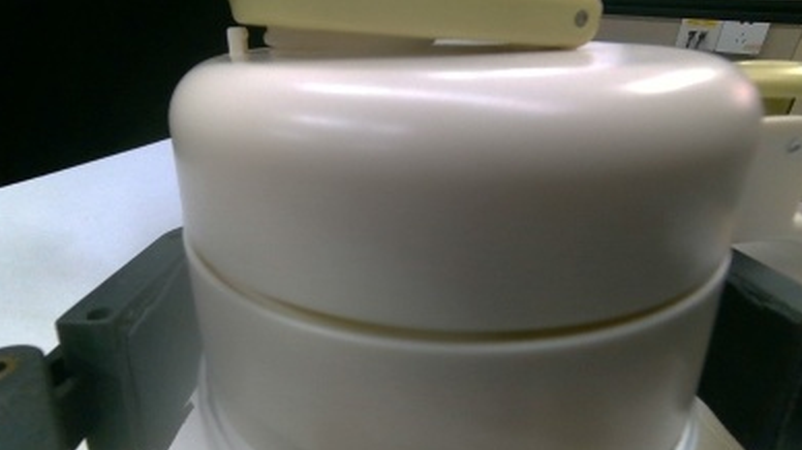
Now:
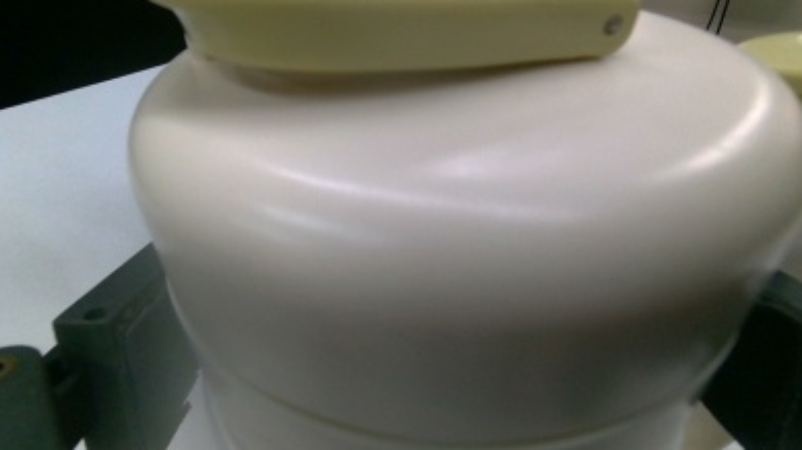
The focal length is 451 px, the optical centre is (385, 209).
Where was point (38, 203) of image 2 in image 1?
[85, 259]
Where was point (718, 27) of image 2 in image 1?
hidden
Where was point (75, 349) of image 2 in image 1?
on the gripper
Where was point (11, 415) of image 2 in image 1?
on the gripper
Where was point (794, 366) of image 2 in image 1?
on the gripper
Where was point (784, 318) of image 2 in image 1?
on the gripper
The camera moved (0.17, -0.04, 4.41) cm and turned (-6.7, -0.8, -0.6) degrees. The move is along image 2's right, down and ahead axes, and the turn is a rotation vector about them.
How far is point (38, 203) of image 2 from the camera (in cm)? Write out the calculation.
Same point in image 1: (85, 259)
Lens distortion: small
Corrected for the turn = (85, 259) rotated by (6.7, 0.8, 0.6) degrees = (95, 203)
Shift in x = 95 − 38 = 57 px
Pixels from centre = 95 − 385 = -290 px
Depth = (focal length × move right − pixels from centre × move ahead) ÷ shift = (451 × 0.17 − (-290) × 4.41) ÷ 57 = (76.67 − (-1278.9)) ÷ 57 = 1355.57 ÷ 57 = 23.8 cm
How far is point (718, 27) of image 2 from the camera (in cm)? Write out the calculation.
Same point in image 1: hidden, so can't triangulate
Estimated depth ≈ 104.8 cm
